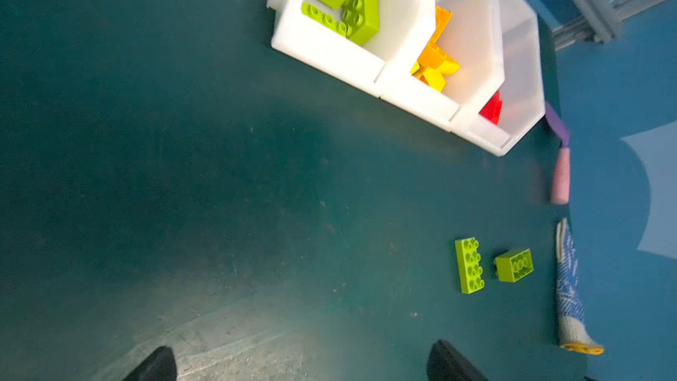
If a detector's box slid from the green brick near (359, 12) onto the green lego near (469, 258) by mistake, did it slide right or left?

right

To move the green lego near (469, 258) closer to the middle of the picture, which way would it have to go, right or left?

left

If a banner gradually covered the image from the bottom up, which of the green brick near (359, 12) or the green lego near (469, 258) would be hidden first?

the green lego

